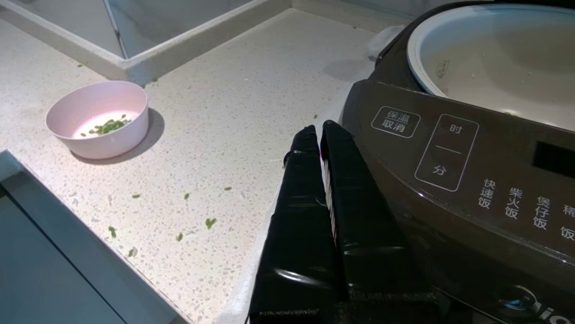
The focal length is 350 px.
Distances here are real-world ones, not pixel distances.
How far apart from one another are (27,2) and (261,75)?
0.455m

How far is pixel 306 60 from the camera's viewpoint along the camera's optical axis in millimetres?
599

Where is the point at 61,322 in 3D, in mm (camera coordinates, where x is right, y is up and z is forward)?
(-426, -302, 679)

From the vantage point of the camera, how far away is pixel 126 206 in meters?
0.386

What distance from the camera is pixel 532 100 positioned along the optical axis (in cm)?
37.8

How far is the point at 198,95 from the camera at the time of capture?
0.528m

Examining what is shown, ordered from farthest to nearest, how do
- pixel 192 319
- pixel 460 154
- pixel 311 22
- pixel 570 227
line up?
1. pixel 311 22
2. pixel 192 319
3. pixel 460 154
4. pixel 570 227

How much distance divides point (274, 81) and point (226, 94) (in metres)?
0.081

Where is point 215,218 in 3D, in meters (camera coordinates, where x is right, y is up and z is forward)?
(-0.075, -0.059, 0.373)

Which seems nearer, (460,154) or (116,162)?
(460,154)

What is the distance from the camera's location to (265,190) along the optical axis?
39.7 cm

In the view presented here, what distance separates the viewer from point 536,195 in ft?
0.481

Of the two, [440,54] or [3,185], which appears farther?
[3,185]

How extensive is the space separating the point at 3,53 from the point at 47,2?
0.140m

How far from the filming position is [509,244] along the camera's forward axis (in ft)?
0.439

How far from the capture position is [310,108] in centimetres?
50.2

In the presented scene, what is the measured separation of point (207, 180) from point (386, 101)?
0.266 m
